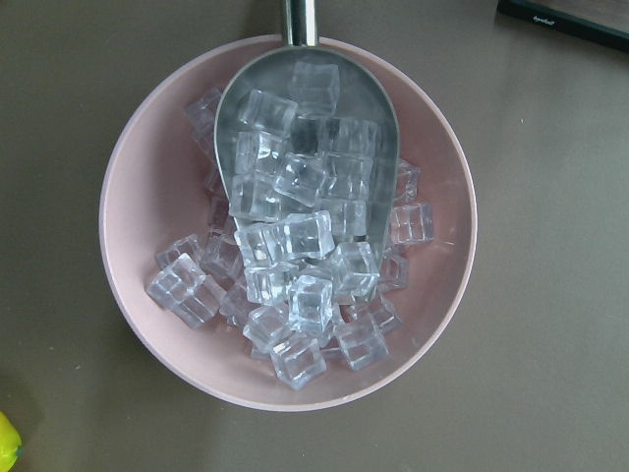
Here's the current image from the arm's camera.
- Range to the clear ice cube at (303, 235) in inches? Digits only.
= 9.7
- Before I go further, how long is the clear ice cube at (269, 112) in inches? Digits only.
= 1.1
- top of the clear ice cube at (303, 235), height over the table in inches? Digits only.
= 3.8
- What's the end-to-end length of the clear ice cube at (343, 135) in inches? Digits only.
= 1.3
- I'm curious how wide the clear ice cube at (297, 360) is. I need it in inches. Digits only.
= 1.1
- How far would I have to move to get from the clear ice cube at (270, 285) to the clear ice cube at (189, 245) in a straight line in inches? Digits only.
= 2.7
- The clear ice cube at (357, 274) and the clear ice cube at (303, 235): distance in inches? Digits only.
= 1.4
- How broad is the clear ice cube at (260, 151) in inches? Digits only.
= 1.0
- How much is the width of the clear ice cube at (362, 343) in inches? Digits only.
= 1.0
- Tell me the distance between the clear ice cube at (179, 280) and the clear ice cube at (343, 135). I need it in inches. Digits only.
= 5.0
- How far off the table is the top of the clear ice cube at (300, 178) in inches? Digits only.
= 3.5
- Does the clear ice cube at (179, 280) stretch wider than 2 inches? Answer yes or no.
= no
